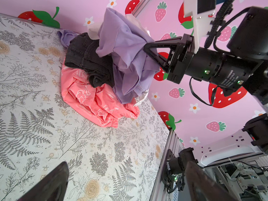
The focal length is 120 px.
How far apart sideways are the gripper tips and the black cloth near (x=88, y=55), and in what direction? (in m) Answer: Around 0.128 m to the left.
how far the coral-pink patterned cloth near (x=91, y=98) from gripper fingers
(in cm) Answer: I estimate 31.7 cm.
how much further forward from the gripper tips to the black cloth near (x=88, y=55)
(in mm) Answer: That'd be 349 mm.
